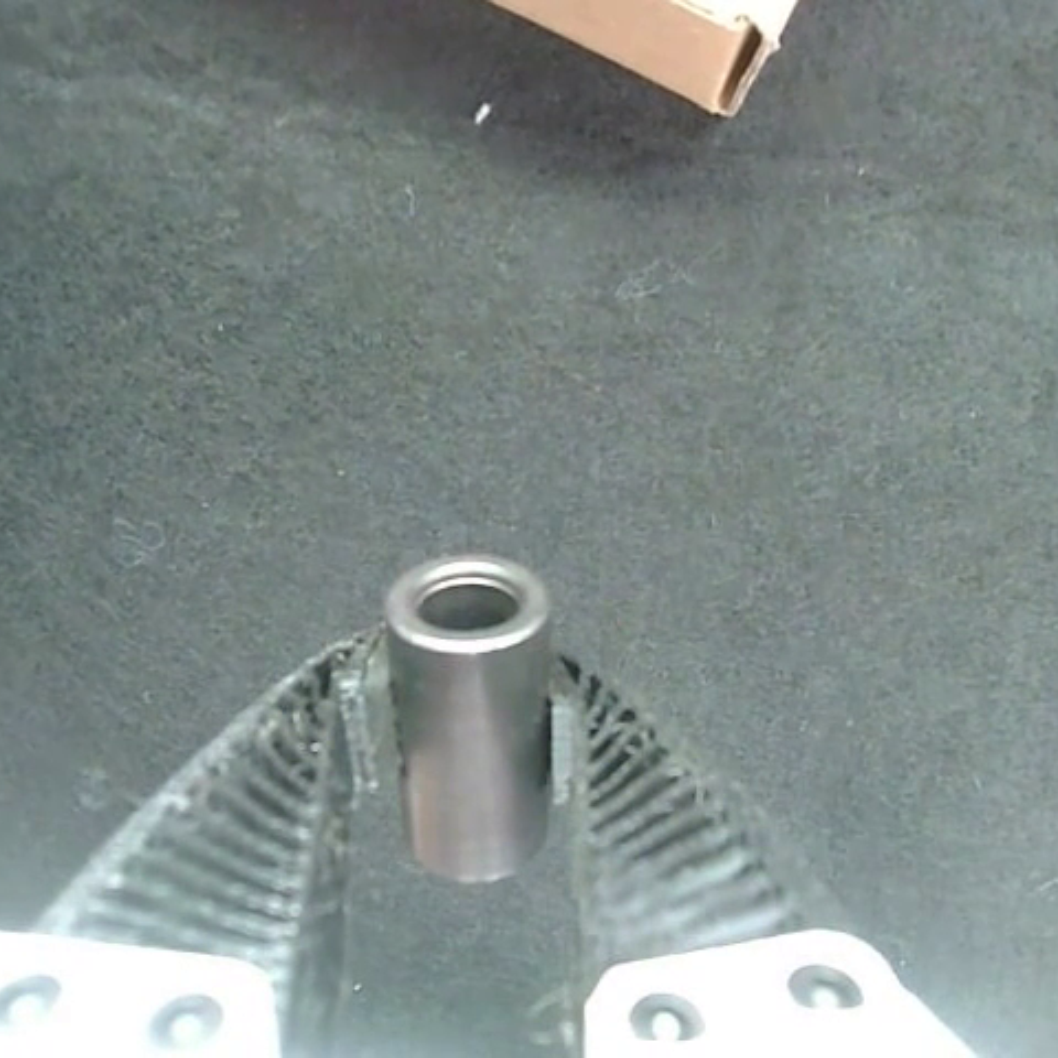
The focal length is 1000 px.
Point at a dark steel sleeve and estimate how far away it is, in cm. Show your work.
Position in the image: (470, 739)
Opposite edges: (462, 558), (487, 879)
Size in the image = √((487 - 462)² + (879 - 558)²) = 322 px
True size ≈ 4.1 cm
Distance from the camera = focal length × true size / size in the image = 1000 × 4.1 / 322 = 12.7 cm
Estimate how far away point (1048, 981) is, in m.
0.20
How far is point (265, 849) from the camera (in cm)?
9.3
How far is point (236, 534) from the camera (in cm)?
21.4
